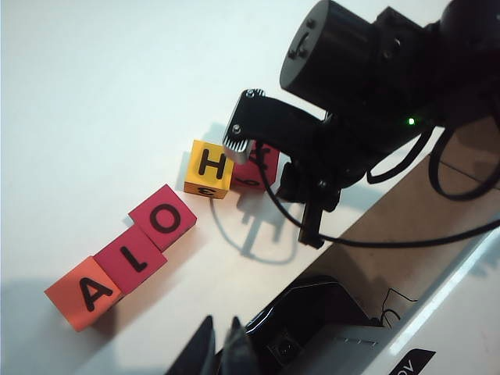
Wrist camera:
How wide should I open the fingers to get around the pink-red block @ (162, 216)? In cm, please. Number only.
5
What's the depth to the pink-red block @ (162, 216)? In cm, please. Number only.
37
